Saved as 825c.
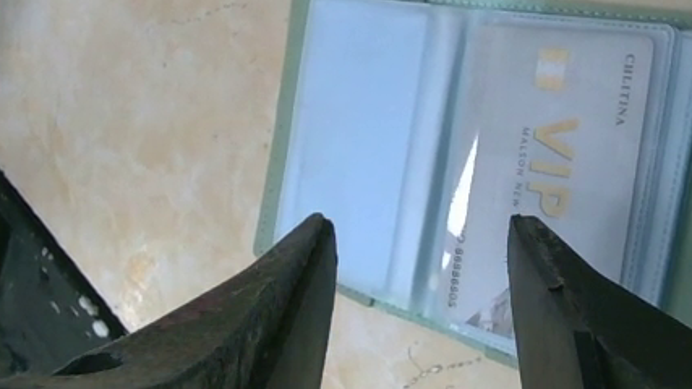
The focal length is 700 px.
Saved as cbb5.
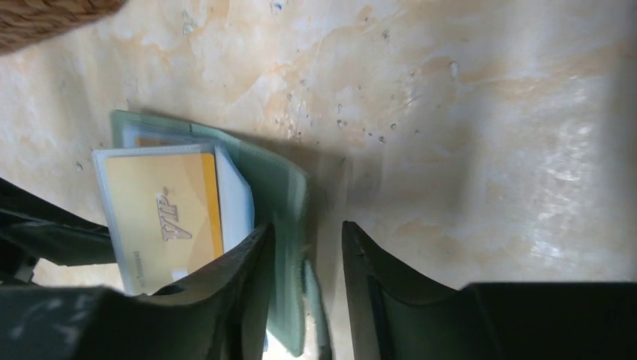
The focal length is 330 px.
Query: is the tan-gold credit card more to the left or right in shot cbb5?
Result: left
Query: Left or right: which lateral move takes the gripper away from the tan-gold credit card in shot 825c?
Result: left
